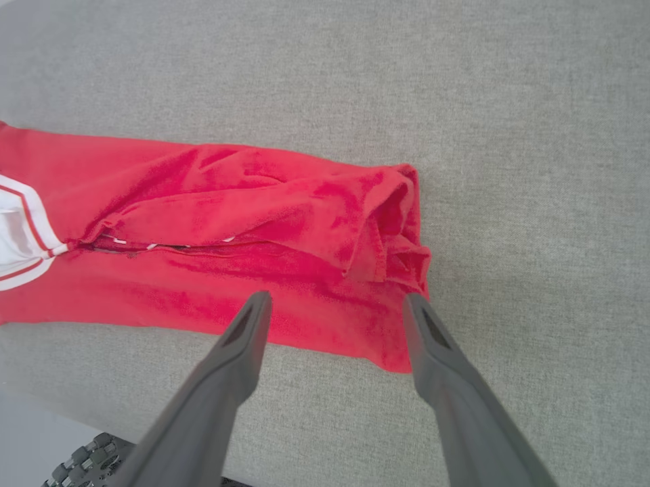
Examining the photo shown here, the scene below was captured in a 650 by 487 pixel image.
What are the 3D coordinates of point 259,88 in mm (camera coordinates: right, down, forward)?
(-49, -116, 248)

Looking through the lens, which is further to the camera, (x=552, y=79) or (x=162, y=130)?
(x=162, y=130)

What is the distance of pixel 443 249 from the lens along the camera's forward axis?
19.2 cm

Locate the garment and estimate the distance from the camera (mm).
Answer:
(204, 203), 217 mm

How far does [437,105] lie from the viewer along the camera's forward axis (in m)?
0.21

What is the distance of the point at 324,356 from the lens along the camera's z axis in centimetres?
20.8

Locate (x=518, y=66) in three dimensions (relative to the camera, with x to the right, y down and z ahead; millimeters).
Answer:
(119, -109, 199)

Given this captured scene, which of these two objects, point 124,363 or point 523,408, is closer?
point 523,408

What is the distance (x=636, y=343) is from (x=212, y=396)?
20.3 cm

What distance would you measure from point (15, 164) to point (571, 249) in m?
0.43

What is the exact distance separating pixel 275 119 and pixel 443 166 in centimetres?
12.1

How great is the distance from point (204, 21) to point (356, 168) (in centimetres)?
21.3

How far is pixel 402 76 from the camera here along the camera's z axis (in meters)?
0.22

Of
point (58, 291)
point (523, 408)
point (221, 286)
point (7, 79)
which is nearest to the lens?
point (523, 408)

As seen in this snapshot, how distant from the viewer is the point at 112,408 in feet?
0.87

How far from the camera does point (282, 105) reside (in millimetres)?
239

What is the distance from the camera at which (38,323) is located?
0.968 ft

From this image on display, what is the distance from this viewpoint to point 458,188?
19.5 centimetres
